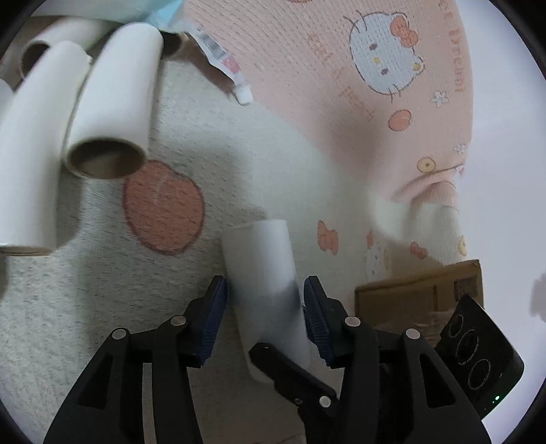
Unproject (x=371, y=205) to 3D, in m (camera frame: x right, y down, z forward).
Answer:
(0.240, -0.051, 0.451)

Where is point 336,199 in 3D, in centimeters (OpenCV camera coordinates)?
(10.0, -4.1, 30.1)

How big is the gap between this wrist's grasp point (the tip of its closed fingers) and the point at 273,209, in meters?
0.074

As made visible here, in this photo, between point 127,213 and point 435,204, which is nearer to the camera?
point 127,213

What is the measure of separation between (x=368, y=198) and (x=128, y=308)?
480mm

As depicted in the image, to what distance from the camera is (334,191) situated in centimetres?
30.0

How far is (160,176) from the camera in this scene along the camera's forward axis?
112 mm

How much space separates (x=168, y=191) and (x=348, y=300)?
0.253 m

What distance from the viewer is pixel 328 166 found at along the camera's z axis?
30.7 centimetres

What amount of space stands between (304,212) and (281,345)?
0.484 ft

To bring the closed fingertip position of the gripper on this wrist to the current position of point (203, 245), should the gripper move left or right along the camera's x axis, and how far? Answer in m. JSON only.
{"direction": "left", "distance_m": 0.041}

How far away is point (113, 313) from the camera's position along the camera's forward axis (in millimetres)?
75

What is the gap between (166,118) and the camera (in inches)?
4.72

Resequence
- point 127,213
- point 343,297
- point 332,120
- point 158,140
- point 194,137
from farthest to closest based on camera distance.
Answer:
point 332,120, point 343,297, point 194,137, point 158,140, point 127,213

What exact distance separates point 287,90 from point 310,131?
7.3 cm

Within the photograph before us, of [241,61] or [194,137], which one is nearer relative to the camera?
[194,137]

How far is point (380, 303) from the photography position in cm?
25.2

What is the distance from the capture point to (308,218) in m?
0.226

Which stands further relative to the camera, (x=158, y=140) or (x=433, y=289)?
(x=433, y=289)

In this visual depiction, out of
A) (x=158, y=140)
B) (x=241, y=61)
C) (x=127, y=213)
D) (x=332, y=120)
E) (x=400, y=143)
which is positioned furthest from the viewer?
(x=400, y=143)

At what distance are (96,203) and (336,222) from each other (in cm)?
27.1

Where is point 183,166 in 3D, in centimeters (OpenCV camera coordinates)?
(-5.7, -4.0, 12.5)

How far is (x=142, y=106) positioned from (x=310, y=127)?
0.257 meters

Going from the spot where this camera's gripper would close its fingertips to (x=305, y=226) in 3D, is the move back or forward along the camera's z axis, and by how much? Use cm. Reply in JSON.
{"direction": "forward", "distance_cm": 8.8}

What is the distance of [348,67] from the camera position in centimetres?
23.5

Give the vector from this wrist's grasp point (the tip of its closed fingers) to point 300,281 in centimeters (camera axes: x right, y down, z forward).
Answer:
(2.9, 1.6, 6.0)

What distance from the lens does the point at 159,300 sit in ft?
0.314
